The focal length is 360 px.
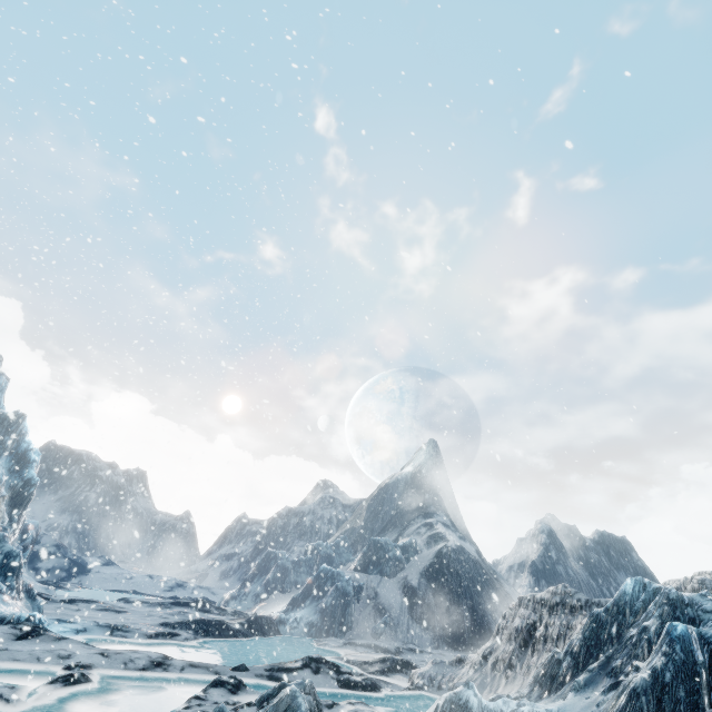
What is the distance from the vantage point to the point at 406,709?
49.7 feet

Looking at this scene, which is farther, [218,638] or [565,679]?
[218,638]

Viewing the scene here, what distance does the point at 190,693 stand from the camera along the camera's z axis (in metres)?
13.0

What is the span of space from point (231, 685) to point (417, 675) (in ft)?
34.4

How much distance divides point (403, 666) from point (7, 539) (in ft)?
81.2

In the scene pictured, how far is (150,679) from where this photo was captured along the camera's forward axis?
43.9ft

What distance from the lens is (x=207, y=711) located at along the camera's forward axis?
9328 millimetres

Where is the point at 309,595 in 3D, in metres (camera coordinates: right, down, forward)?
(-4.81, 25.00, 37.12)

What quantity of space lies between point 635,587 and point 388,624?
28407 millimetres

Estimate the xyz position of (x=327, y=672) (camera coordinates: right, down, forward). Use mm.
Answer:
(-1297, 14475, 16281)

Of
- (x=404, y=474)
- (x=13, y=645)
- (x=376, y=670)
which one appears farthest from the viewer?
(x=404, y=474)

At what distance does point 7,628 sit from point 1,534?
9641mm

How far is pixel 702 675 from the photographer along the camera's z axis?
9.59m

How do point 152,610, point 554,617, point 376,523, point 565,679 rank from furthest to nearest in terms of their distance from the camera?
point 376,523
point 152,610
point 554,617
point 565,679

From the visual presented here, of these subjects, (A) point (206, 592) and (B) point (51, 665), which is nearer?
(B) point (51, 665)

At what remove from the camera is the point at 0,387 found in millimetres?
36781

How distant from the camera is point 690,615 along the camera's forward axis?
38.6ft

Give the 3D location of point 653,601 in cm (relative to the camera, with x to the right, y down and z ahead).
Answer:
(1072, 883, 1282)

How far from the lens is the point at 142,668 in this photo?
1383 centimetres

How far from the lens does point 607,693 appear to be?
10648mm

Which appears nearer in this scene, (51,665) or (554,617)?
(51,665)

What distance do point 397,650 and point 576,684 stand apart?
21.3 meters

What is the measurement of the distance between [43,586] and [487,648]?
36789 mm
